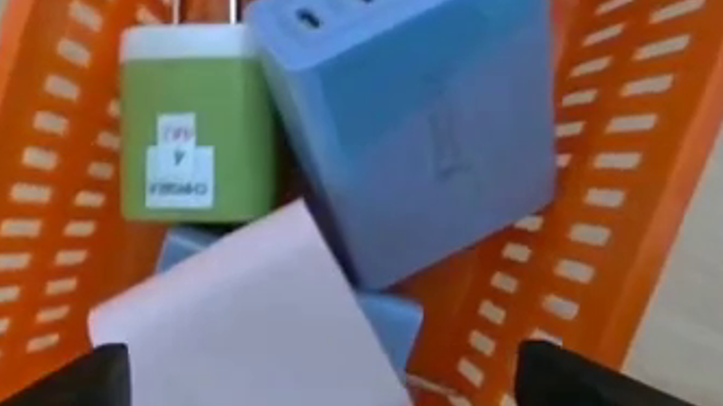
Reading the scene left to right like a line of text, which comes first, the blue charger @ (x=420, y=64) or the green charger @ (x=196, y=124)? Answer in JSON.
Answer:
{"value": "the green charger"}
Starting a slow upward pan at the bottom of the picture, which would a viewer see before the other: the pink square @ (x=246, y=357) or the green charger @ (x=196, y=124)? Answer in JSON.
Answer:
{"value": "the pink square"}
From the camera's view, would pushing the pink square @ (x=246, y=357) on its left side make it slide toward the blue charger @ (x=420, y=64)? Answer in JSON.
Answer:
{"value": "yes"}
A crop window starts centred on the image; to move it farther from the green charger @ (x=196, y=124), should it slide right or left? Answer in JSON.
Answer:
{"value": "right"}
